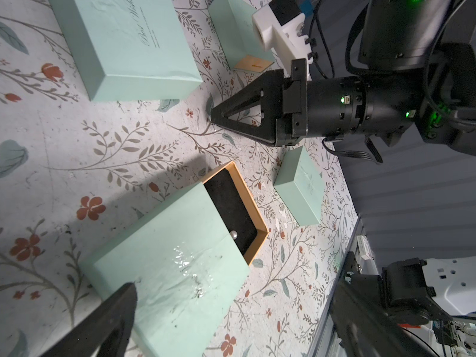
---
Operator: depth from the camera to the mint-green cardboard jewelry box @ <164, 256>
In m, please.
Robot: 0.129
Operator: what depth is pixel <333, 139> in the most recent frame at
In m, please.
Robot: 0.214
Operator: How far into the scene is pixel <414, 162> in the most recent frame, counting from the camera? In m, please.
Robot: 0.560
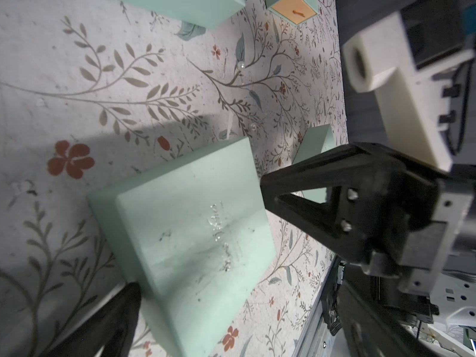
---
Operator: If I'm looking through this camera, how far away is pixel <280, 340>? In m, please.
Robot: 0.237
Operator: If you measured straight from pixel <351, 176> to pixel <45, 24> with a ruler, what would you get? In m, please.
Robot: 0.165
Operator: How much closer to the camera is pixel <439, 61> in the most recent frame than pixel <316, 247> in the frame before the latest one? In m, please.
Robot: 0.283
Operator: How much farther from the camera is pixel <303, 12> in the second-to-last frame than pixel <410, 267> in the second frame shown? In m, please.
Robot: 0.096
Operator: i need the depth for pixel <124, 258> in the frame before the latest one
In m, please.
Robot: 0.112
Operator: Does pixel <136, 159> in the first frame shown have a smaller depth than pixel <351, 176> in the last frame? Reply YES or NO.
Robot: NO.
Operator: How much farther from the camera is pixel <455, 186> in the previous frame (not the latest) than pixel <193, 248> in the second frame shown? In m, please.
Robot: 0.430
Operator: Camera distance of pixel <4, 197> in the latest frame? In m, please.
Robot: 0.075
